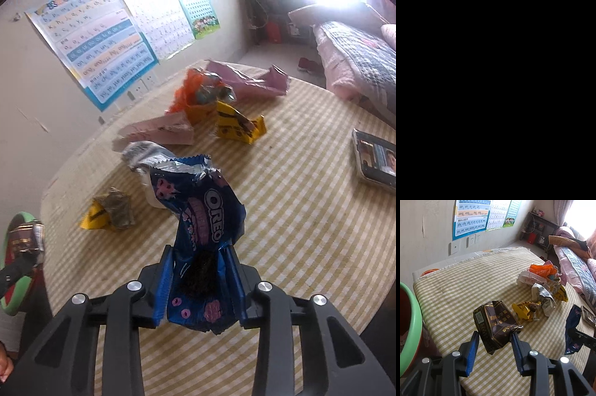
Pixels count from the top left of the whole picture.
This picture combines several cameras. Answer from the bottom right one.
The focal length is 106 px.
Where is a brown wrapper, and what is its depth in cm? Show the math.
Position in the image: (495, 325)
Edge pixels: (479, 307), (507, 342)
Apparent size = sqrt((507 - 479)^2 + (342 - 307)^2) = 45 px
Physical size ≈ 5.0 cm
Depth = focal length * physical size / apparent size = 106 * 5.0 / 45 = 11.8 cm
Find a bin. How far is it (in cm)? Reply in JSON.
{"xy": [411, 336], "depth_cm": 12.5}
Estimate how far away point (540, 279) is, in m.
0.281
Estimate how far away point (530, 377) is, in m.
0.159
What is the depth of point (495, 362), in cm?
16.5
